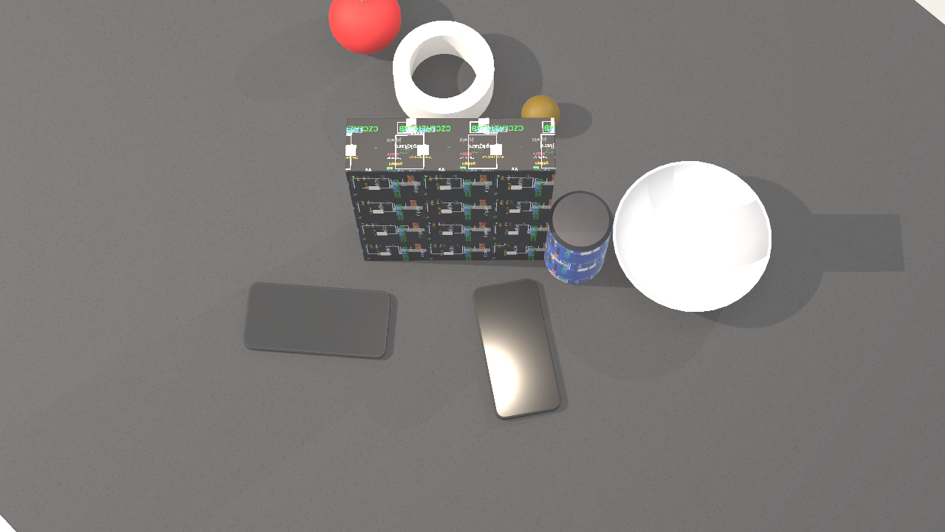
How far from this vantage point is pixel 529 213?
1.610 m

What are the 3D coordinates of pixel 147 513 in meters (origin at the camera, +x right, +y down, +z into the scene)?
(-0.339, 0.257, 1.676)

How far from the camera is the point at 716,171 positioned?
1741 millimetres

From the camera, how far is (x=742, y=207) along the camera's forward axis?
1749mm

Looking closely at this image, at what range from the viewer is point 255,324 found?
68.05 inches

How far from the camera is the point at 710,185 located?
1.757m

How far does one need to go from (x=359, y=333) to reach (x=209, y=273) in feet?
0.593

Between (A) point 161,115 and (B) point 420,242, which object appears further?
(A) point 161,115

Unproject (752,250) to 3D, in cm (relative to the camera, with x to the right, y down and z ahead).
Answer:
(30.3, -1.7, 173.7)

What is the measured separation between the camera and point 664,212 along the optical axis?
69.63 inches

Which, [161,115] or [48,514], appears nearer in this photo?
[48,514]

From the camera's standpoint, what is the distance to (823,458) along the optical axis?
169.2 cm

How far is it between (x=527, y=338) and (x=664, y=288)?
0.519 feet

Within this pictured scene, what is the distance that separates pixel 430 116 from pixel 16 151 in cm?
46.5

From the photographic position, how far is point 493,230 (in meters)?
1.660

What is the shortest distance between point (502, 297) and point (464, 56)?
287mm

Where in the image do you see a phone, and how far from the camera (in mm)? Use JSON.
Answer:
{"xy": [317, 321], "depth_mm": 1729}
